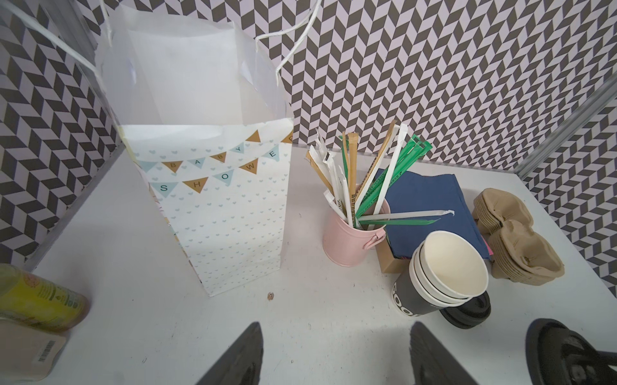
Operator: How big is the sideways gap from the hand to the cup at 348,242, and which way?
Robot: right 3cm
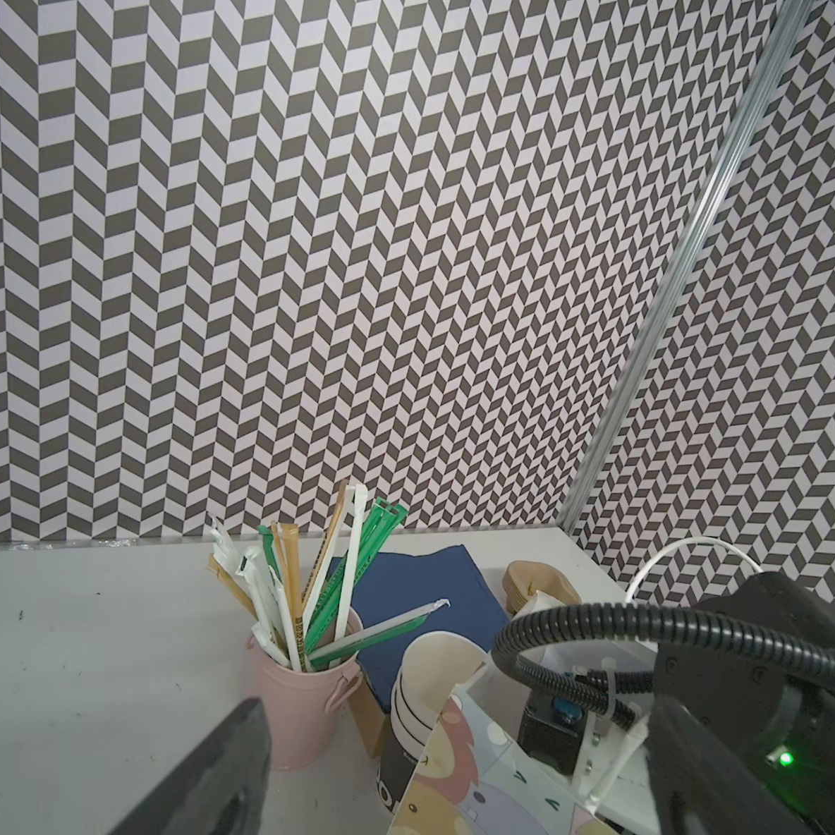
Operator: How big is the sideways gap from the hand to the pink cup at 301,698, and which way?
Robot: left 11cm
